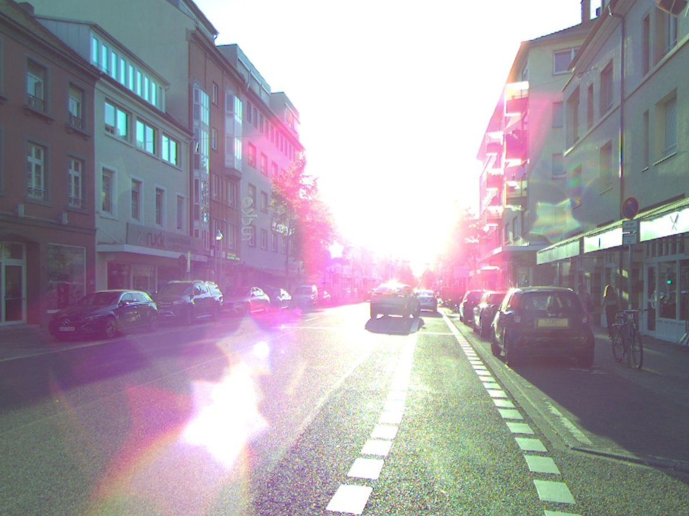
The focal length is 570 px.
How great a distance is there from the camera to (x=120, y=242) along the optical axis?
23079 millimetres

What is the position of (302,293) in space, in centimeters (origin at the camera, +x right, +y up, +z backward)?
(-334, -270, -4421)

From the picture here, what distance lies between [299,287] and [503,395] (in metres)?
36.4

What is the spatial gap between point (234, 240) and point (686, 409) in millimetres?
36129

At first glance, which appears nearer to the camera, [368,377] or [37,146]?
[368,377]

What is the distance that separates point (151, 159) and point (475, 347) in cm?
2093

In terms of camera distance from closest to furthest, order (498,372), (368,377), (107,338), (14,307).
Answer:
(368,377), (498,372), (107,338), (14,307)

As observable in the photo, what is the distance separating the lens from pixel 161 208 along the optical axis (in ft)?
97.2

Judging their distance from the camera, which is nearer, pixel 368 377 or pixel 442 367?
pixel 368 377

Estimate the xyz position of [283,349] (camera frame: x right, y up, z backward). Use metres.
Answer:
(-1.33, -1.90, -11.97)

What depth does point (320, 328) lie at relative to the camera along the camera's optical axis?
17.4 metres

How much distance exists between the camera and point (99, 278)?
2364 centimetres

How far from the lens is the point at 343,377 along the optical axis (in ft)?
29.3

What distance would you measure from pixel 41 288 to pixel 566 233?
19.7m

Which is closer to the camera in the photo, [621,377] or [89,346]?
[621,377]

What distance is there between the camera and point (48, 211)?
20438 millimetres

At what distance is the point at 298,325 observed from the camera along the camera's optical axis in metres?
18.0

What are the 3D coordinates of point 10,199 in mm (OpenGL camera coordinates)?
(-11197, 1881, -18456)

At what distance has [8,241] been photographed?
19.8m

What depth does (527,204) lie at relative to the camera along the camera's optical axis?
1445 inches

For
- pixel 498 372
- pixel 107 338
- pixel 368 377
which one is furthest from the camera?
pixel 107 338

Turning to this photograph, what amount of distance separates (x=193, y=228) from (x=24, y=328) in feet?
59.1

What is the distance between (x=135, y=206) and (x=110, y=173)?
266 cm
